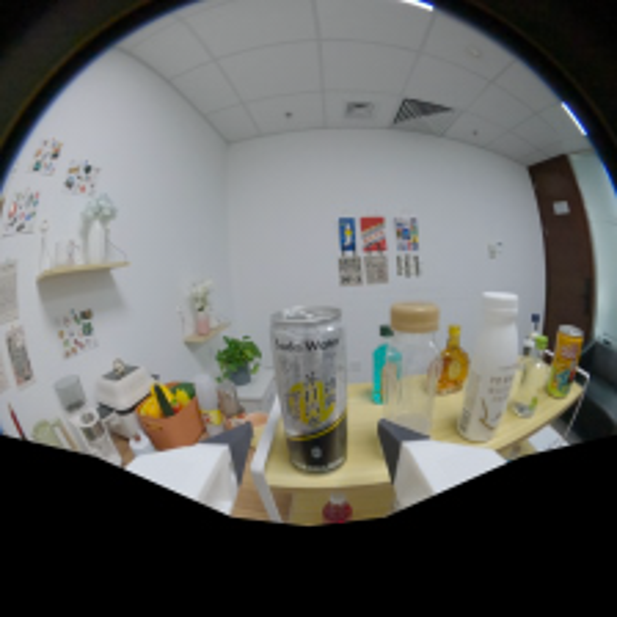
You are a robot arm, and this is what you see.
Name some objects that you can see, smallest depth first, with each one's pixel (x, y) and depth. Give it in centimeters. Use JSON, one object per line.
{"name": "white plastic bottle", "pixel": [494, 356], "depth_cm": 15.7}
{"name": "clear glass bottle", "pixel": [409, 392], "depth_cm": 16.5}
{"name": "amber glass bottle", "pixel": [453, 375], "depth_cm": 27.1}
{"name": "brown basket", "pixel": [185, 428], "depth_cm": 58.0}
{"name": "white flower vase", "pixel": [202, 320], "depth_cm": 132.4}
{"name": "green potted plant", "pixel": [238, 362], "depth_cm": 133.9}

